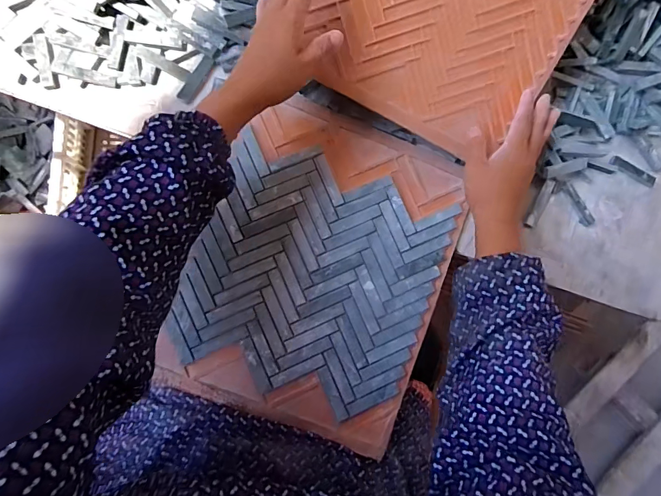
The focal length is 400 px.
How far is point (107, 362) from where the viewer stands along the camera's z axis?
25.7 centimetres

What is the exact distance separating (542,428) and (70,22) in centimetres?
62.6

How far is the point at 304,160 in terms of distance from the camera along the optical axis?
0.479 m

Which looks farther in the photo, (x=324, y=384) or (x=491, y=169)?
(x=324, y=384)

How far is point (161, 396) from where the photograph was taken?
43.3cm

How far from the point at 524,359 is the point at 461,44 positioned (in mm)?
341

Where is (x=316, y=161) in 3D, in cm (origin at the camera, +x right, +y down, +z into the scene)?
(-1.7, -10.5, 47.6)

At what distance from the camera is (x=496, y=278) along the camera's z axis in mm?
374

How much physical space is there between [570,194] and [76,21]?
625 mm

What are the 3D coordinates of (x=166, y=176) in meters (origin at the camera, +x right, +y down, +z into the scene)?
(-0.134, -0.059, 0.323)

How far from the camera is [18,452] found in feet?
0.666

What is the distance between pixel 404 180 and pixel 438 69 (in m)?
0.129

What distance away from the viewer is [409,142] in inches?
19.47

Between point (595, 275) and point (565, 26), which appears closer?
point (565, 26)

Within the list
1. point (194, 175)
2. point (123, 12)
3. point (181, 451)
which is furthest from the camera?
point (123, 12)

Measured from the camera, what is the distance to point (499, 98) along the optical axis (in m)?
0.453

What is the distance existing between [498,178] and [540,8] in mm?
202

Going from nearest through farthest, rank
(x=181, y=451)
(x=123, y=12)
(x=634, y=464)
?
(x=181, y=451)
(x=123, y=12)
(x=634, y=464)

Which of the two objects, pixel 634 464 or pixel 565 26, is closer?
pixel 565 26

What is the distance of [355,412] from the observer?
45.0cm

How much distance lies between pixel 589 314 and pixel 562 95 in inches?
29.14

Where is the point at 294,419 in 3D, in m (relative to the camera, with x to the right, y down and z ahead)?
(-0.041, 0.195, 0.449)

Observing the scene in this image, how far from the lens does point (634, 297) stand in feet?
1.651
